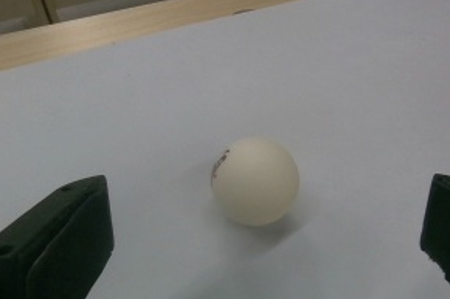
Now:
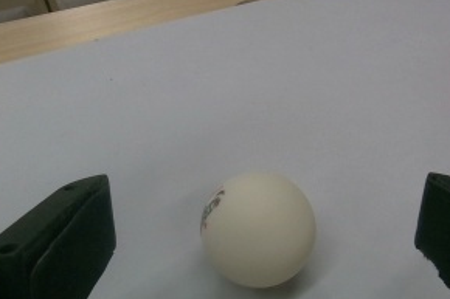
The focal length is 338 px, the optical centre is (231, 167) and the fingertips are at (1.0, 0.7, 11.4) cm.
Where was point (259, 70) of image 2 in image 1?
[255, 68]
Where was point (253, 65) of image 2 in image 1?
[250, 65]
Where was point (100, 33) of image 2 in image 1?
[99, 41]
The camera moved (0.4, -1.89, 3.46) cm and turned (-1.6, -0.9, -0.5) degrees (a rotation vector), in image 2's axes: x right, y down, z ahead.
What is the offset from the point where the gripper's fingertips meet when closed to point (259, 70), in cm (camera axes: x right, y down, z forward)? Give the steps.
Same point in image 1: (255, 68)
Lens distortion: small
With the camera's turn undone = (255, 68) rotated by (1.6, 0.9, 0.5) degrees = (261, 58)
Shift in y = 58 - 70 = -12 px
Pixels from centre = 58 - 167 = -109 px
Depth = (focal length * move down - pixels from centre * move ahead) / shift = (338 * (-1.89) - (-109) * 3.46) / (-12) = (-638.82 - (-377.14)) / (-12) = -261.68 / (-12) = 21.8 cm
Right of the camera = (x - centre x) * depth / focal length = (259 - 231) * 21.8 / 338 = 1.8 cm
Down from the camera = (y - centre y) * depth / focal length = (70 - 167) * 21.8 / 338 = -6.3 cm
Offset = (right, down, depth) - fingertips = (1.8, -6.3, 21.8) - (1.0, 0.7, 11.4) = (0.8, -7.0, 10.4) cm
If I closed now, would that point be between the fingertips? no
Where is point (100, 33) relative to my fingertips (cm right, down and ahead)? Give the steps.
Same point in image 1: (99, 41)
Lens distortion: small
With the camera's turn undone = (99, 41) rotated by (1.6, 0.9, 0.5) degrees = (105, 30)
Shift in x = 105 - 100 = 5 px, too small to triangulate
Depth ≈ 27.6 cm
Right of the camera ≈ -10.8 cm
Down from the camera ≈ -11.1 cm
Offset = (right, down, depth) - fingertips = (-10.8, -11.1, 27.6) - (1.0, 0.7, 11.4) = (-11.8, -11.8, 16.2) cm
If I closed now, would that point be between the fingertips? no
